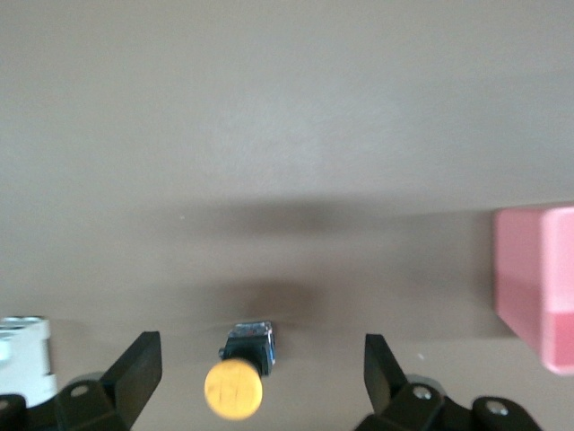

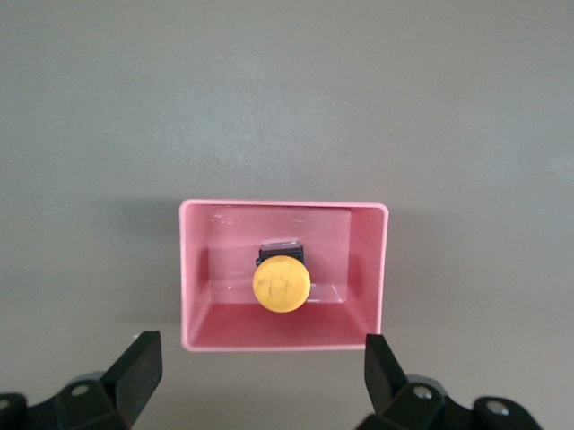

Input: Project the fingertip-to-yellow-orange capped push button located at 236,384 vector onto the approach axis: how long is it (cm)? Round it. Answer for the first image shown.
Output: 5
